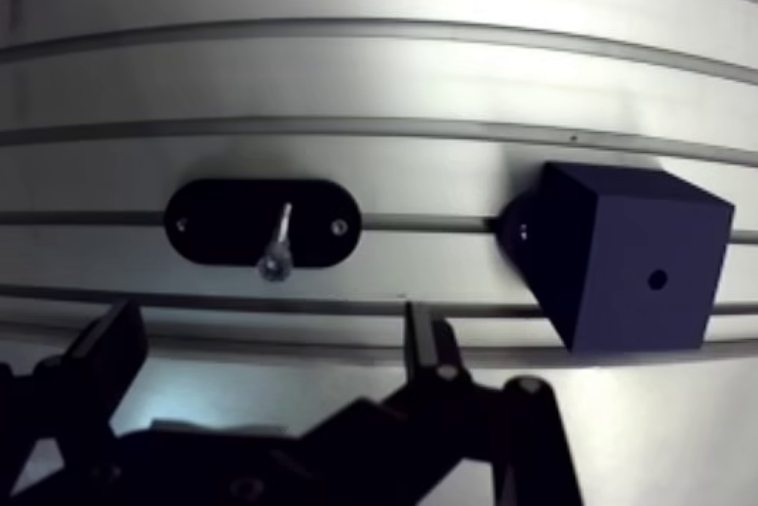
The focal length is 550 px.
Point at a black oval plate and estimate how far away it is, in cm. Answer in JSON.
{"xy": [223, 213], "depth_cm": 26.6}
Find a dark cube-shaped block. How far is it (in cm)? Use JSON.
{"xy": [614, 234], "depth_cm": 21.1}
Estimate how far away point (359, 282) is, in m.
0.295
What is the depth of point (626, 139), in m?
0.271
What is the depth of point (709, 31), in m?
0.241
